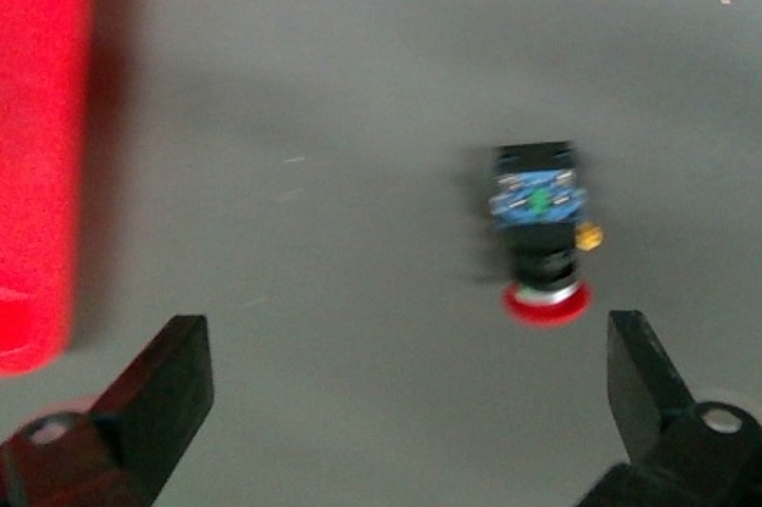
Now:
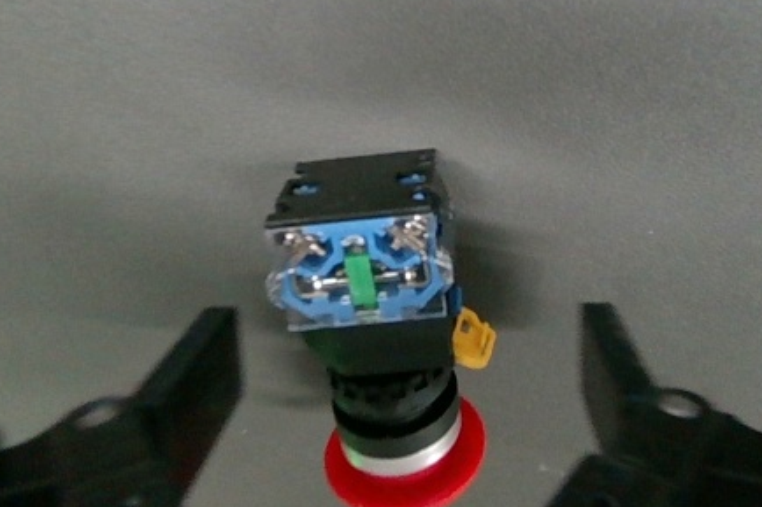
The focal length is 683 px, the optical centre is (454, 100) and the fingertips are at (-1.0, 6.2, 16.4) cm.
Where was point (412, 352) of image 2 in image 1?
[557, 239]
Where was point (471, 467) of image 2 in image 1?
[581, 305]
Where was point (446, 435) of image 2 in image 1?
[569, 287]
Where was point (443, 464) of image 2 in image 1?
[566, 301]
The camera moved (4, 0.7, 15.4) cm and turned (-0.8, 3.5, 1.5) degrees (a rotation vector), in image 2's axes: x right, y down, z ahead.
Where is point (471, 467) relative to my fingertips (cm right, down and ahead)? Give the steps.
Same point in image 1: (581, 305)
Lens distortion: small
Corrected for the turn = (581, 305) rotated by (0.8, -3.5, -1.5) degrees = (543, 290)
Parallax in y = 290 - 467 = -177 px
Pixels from centre = 290 - 100 = 190 px
Depth = (focal length × move down - pixels from centre × move ahead) / parallax = (683 × 0.7 - 190 × 15.4) / (-177) = (478.1 - 2926) / (-177) = -2447.9 / (-177) = 13.8 cm
Right of the camera = (x - centre x) × depth / focal length = (471 - 454) × 13.8 / 683 = 0.3 cm
Down from the camera = (y - centre y) × depth / focal length = (467 - 100) × 13.8 / 683 = 7.4 cm
Offset = (right, down, depth) - fingertips = (0.3, 7.4, 13.8) - (-1.0, 6.2, 16.4) = (1.3, 1.2, -2.6) cm
Between the fingers? maybe
